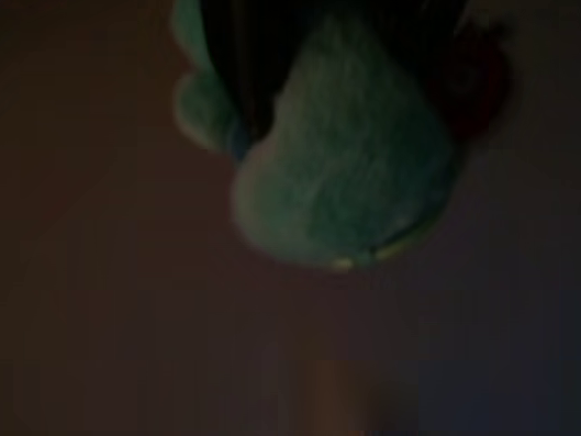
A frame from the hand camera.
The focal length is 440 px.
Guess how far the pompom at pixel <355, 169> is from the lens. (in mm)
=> approximately 70 mm
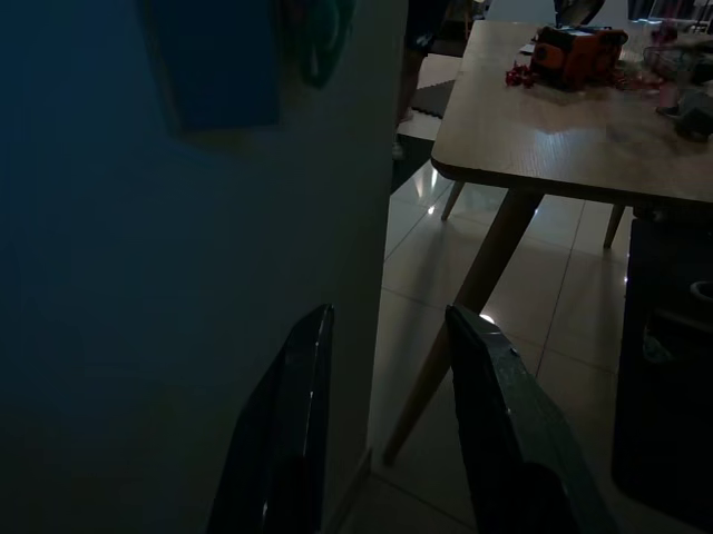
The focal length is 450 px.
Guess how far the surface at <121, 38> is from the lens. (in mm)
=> approximately 193 mm
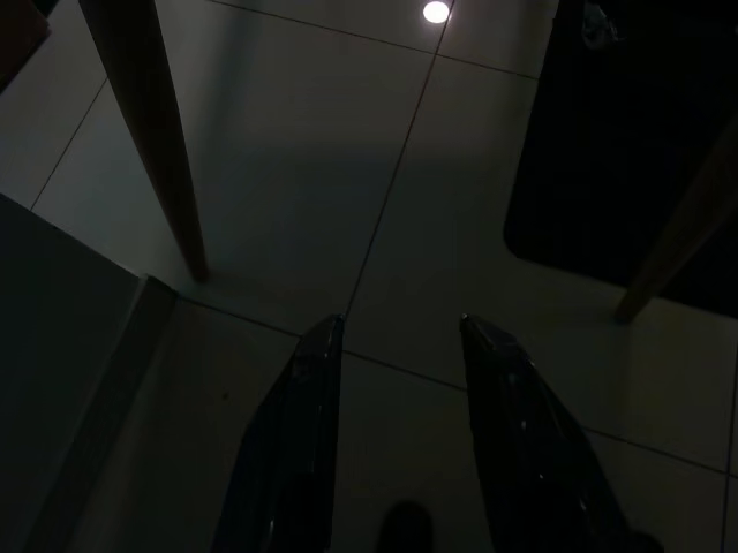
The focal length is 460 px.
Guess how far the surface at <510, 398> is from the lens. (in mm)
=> approximately 78 mm
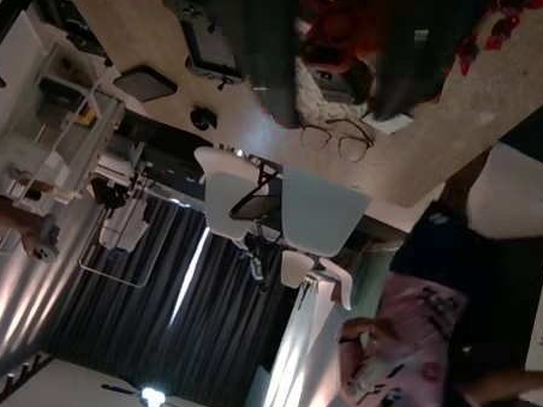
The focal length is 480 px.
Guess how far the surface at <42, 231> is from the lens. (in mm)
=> approximately 1075 mm
